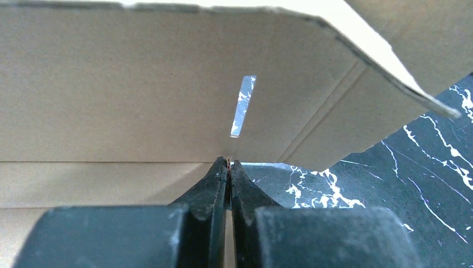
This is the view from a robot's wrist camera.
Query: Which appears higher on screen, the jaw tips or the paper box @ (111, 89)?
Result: the paper box @ (111, 89)
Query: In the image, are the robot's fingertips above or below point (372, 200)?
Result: above
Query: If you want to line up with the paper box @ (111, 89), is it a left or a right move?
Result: left
